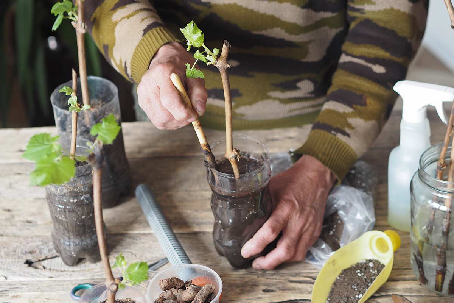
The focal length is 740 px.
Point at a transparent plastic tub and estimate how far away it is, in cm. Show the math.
Pixel: (84, 125)
Opposite edges: (77, 80), (121, 194)
Size in pixels = √((121 - 77)² + (194 - 80)²) = 122 px
True size ≈ 20.3 cm
Depth = focal length × true size / size in pixels = 740 × 20.3 / 122 = 123.1 cm
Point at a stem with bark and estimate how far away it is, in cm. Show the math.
Pixel: (227, 105)
Opposite edges: (224, 41), (236, 177)
Size in pixels = √((236 - 224)² + (177 - 41)²) = 137 px
True size ≈ 18.3 cm
Depth = focal length × true size / size in pixels = 740 × 18.3 / 137 = 98.8 cm
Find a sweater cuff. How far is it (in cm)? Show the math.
Pixel: (329, 152)
Opposite edges: (307, 138), (351, 166)
Size in pixels = √((351 - 307)² + (166 - 138)²) = 52 px
True size ≈ 8.7 cm
Depth = focal length × true size / size in pixels = 740 × 8.7 / 52 = 123.8 cm
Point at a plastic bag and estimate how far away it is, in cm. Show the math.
Pixel: (340, 208)
Opposite edges: (342, 245), (353, 164)
Size in pixels = √((353 - 342)² + (245 - 164)²) = 82 px
True size ≈ 13.2 cm
Depth = focal length × true size / size in pixels = 740 × 13.2 / 82 = 119.1 cm
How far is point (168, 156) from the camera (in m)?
1.376
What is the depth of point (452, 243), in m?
1.028
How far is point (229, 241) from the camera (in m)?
1.105
